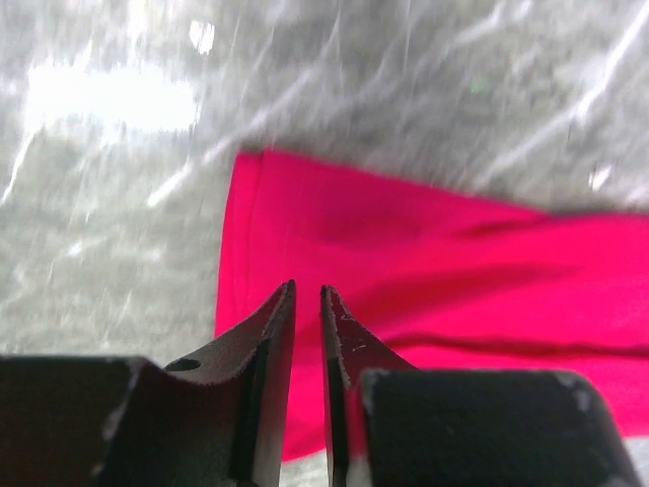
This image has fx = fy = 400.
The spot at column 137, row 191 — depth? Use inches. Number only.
6.0
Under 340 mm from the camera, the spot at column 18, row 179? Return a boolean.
true
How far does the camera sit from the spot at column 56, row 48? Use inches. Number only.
4.7
